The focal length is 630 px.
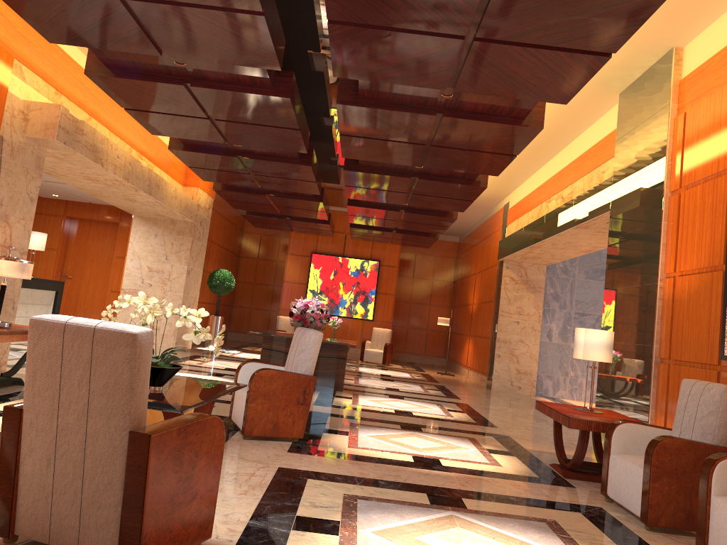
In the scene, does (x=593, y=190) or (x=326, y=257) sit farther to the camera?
(x=326, y=257)

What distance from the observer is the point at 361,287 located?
17.9m

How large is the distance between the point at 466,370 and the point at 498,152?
9835 mm

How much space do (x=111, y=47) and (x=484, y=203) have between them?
1044cm

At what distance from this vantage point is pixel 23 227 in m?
7.49

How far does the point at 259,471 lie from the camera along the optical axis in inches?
168

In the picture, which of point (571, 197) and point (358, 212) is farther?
point (358, 212)

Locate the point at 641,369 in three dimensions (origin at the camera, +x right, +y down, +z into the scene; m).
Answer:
(2.71, 1.19, 6.14)

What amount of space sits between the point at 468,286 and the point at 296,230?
16.2ft

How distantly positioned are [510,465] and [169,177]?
9310 millimetres

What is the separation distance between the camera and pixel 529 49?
478cm

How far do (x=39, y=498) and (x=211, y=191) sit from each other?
12355mm

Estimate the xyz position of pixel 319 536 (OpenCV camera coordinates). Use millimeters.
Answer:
(-218, 1449, 3147)

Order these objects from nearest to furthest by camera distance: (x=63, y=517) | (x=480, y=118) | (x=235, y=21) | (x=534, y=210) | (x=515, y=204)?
(x=63, y=517), (x=235, y=21), (x=480, y=118), (x=534, y=210), (x=515, y=204)

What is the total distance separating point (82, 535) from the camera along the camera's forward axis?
2.46 metres

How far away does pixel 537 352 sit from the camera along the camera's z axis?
43.1 feet

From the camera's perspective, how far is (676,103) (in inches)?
245

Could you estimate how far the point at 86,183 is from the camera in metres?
10.1

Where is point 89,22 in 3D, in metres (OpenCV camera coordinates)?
(-2.29, -1.88, 5.26)

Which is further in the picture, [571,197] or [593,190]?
[571,197]

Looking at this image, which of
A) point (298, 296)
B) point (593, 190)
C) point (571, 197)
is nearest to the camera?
point (593, 190)

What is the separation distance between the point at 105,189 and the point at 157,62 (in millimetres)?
4792

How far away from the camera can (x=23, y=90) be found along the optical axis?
7157 mm
